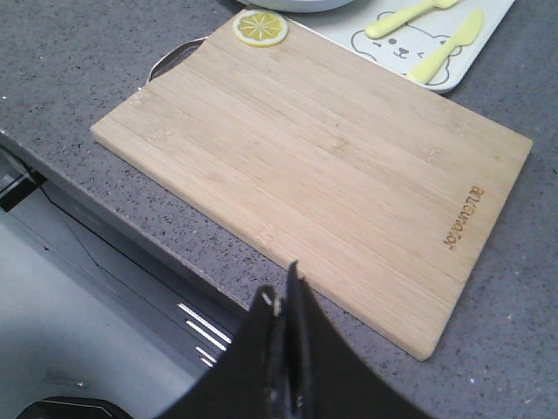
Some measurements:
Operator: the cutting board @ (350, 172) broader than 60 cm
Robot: No.
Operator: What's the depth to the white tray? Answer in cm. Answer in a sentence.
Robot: By my estimate, the white tray is 49.9 cm from the camera.
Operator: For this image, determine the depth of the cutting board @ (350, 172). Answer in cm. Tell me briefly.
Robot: The cutting board @ (350, 172) sits 37.0 cm from the camera.
